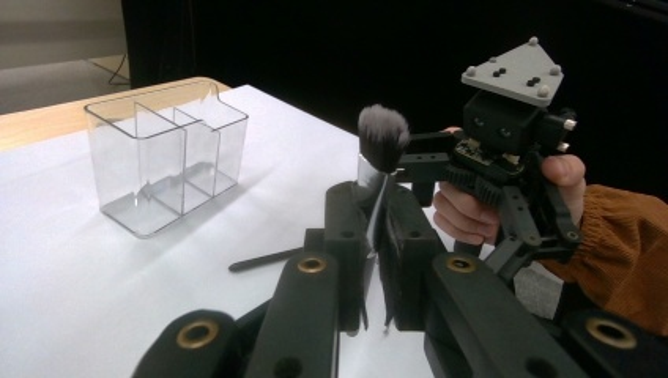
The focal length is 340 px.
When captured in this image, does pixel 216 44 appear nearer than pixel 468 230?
No

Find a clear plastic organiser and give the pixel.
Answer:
(166, 156)

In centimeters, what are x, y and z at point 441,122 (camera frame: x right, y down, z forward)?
(28.2, -17.8, 89.6)

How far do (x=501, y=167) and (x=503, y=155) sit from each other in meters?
0.012

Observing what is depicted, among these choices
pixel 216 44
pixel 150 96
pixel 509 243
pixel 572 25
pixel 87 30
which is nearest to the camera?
pixel 509 243

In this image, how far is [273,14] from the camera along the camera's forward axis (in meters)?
1.038

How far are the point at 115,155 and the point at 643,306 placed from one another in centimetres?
42.3

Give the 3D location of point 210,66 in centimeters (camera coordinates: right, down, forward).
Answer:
(-45.3, -44.9, 124.4)

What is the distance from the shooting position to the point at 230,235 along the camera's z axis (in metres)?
0.326

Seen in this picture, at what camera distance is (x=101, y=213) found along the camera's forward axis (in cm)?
30.3

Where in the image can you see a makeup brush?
[382, 137]

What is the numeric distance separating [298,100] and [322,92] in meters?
0.094

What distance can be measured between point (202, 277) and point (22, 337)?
11.1cm

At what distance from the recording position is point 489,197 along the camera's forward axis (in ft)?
0.740

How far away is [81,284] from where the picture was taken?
0.247 m

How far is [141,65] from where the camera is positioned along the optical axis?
4.070 feet

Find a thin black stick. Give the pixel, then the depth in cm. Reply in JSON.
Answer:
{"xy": [263, 259], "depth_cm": 30.8}

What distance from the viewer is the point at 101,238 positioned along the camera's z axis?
0.282 metres

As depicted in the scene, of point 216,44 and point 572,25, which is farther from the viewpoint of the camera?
point 216,44

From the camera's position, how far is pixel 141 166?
25.3 cm
